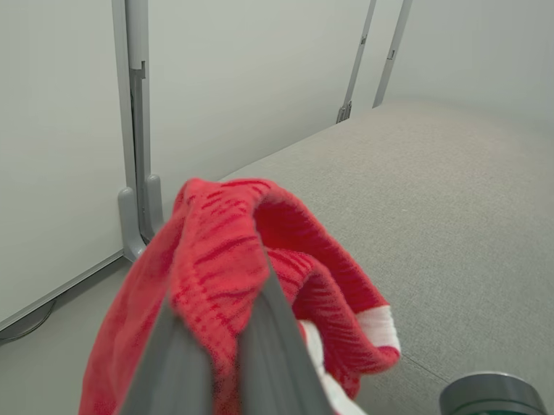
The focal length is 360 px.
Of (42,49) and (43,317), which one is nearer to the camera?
(42,49)

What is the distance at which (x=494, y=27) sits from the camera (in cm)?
116.6

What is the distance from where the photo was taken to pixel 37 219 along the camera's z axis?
581 mm

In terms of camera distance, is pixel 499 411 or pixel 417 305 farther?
pixel 417 305

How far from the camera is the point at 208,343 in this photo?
6.1cm

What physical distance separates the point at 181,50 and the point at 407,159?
0.506 meters

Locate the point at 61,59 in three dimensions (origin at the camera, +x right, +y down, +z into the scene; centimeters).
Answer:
(-33.7, -23.3, 50.4)

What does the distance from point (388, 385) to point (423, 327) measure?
0.072m

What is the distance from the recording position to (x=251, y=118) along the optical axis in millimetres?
1036

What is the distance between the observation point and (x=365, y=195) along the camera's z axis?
0.590 m

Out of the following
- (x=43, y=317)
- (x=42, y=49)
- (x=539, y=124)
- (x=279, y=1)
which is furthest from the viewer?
(x=539, y=124)

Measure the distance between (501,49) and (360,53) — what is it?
0.488 meters

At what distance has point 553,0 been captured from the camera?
3.481 feet

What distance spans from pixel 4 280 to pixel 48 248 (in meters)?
0.090

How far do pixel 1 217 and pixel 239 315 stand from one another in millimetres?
635

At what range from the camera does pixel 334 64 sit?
52.84 inches

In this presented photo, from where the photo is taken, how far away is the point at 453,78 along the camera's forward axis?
1.294 m

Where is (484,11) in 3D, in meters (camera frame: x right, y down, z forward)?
(0.661, -0.626, 1.164)

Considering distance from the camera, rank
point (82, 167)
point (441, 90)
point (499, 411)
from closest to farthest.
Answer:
point (499, 411), point (82, 167), point (441, 90)

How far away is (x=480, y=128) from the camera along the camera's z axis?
97.2 centimetres

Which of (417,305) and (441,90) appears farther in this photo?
(441,90)

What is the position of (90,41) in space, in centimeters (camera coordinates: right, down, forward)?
(-30.5, -27.3, 53.3)

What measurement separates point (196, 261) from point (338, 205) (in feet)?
1.649
